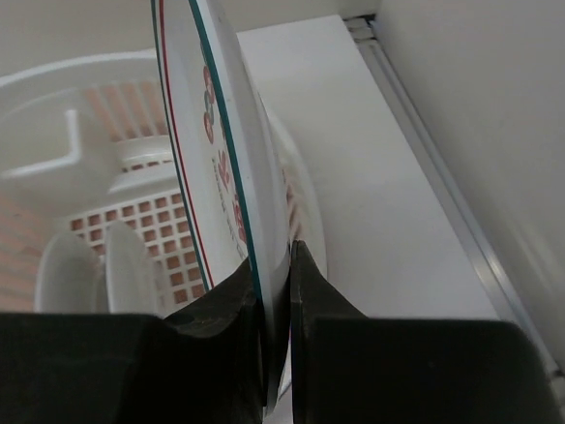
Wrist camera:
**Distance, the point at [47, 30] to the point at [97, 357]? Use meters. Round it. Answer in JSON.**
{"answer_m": 0.68}

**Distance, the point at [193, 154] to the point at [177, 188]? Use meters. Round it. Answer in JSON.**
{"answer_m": 0.32}

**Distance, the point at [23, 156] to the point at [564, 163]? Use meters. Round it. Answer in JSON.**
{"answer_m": 0.61}

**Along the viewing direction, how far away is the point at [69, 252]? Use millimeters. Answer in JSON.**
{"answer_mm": 325}

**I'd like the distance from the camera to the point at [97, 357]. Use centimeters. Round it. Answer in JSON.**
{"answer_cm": 3}

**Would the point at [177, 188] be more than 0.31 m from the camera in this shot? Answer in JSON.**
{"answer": true}

